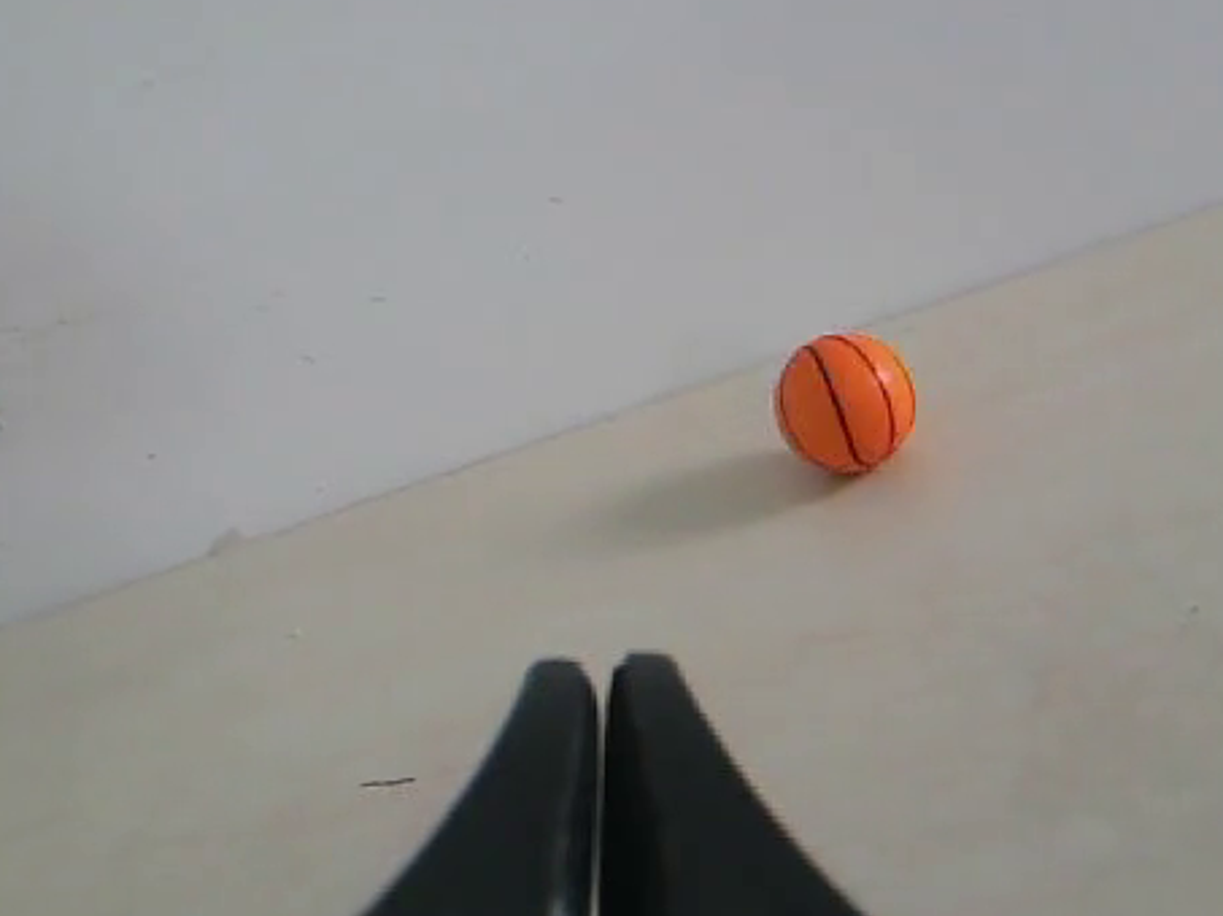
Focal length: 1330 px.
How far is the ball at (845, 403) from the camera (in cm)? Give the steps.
True size ≈ 6.0 cm
Endpoints: (845, 333), (845, 474)
Apparent size = 474 - 333 = 141 px
Depth = focal length × true size / apparent size = 1330 × 6.0 / 141 = 56.6 cm
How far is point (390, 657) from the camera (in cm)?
58.2
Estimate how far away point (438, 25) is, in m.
0.611
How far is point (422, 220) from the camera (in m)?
0.656
